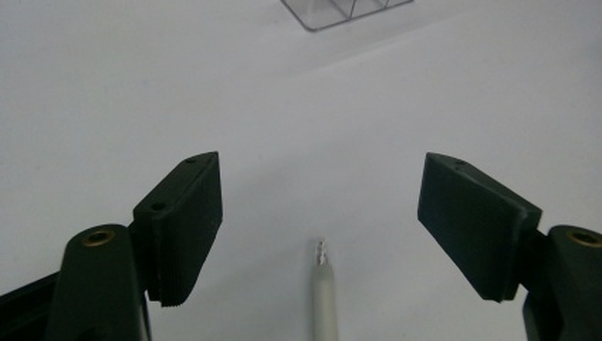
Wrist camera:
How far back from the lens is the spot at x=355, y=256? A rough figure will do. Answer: About 18 cm.
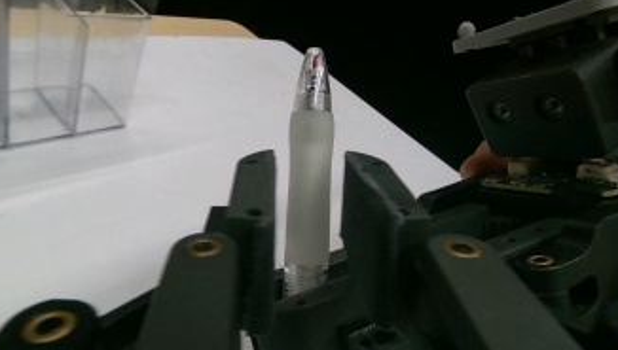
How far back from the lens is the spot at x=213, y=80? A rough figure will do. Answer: About 42 cm.
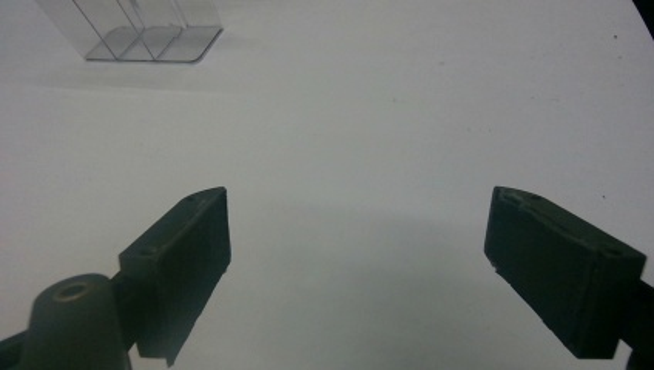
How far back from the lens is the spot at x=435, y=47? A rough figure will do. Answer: About 26 cm.
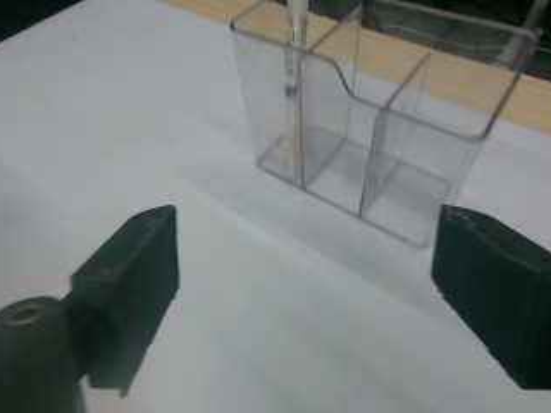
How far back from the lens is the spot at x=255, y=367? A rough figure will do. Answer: About 18 cm.
